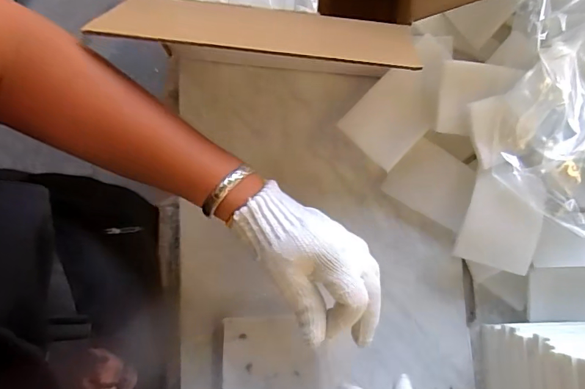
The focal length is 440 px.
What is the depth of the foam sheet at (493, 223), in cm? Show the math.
Opposite edges: (495, 175), (467, 262)
Actual span ≈ 9.4 cm
Span in pixels = √((495 - 467)² + (262 - 175)²) = 91 px
Distance = focal length · actual span / span in pixels = 440 · 9.4 / 91 = 45.5 cm
